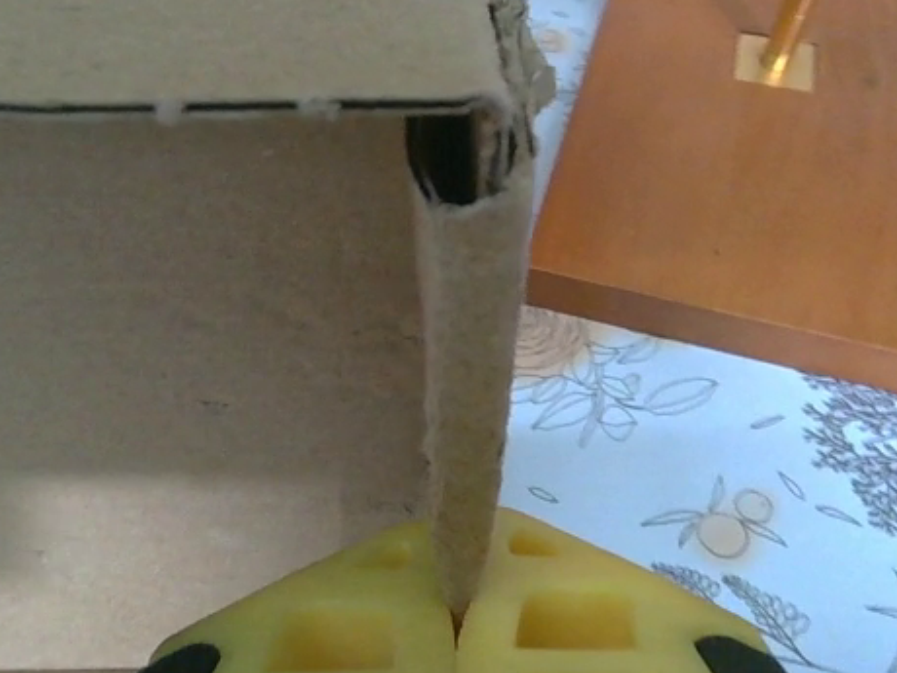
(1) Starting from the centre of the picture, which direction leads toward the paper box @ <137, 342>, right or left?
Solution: left
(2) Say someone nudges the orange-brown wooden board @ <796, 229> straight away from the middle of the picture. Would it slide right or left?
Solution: right
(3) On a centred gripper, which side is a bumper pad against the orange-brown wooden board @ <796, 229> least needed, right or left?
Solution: left
